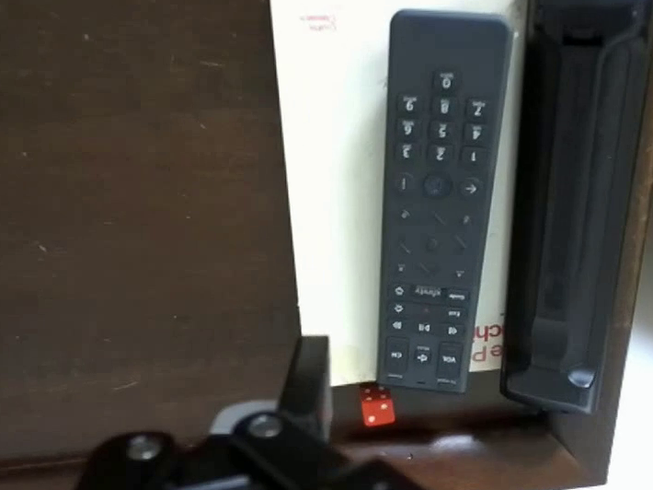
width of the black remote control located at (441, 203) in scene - 2 in
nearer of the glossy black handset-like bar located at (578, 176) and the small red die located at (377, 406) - the glossy black handset-like bar
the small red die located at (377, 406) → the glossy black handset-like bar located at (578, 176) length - 6 in
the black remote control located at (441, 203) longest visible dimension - 7 in
